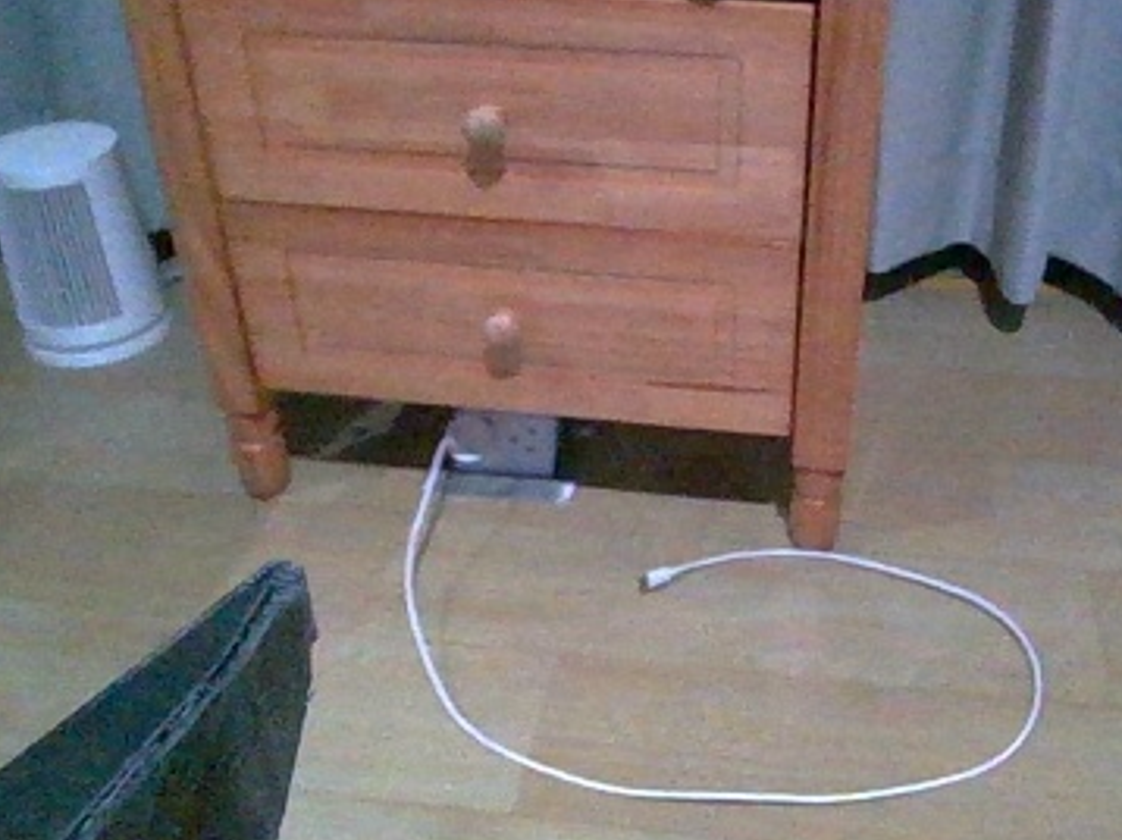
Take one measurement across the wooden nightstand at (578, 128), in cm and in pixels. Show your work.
Actual size ~ 43.6 cm
Edges: (148, 104), (874, 145)
Size in the image = sqrt((874 - 148)**2 + (145 - 104)**2) = 727 px
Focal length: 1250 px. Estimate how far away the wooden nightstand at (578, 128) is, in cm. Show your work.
Distance = focal length * actual size / size in the image = 1250 * 43.6 / 727 = 75.0 cm
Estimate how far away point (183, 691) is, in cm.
8.2
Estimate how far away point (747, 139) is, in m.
0.71
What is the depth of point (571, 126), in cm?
72.3
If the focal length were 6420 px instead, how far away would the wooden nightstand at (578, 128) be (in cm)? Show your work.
Distance = focal length * actual size / size in the image = 6420 * 43.6 / 727 = 385.0 cm
